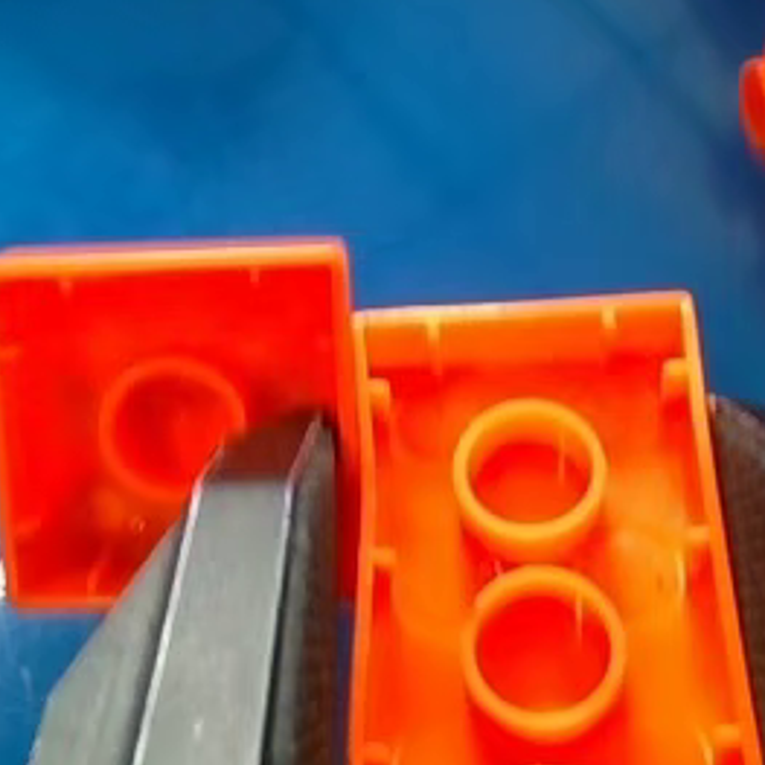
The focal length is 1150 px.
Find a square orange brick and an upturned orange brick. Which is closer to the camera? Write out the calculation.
Square orange brick: at (120, 408), depth ~ 10.5 cm
Upturned orange brick: at (554, 725), depth ~ 8.5 cm
Depths: 8.5 < 10.5
Answer: upturned orange brick
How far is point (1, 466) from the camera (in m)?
0.102
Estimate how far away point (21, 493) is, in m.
0.105
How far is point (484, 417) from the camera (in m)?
0.098
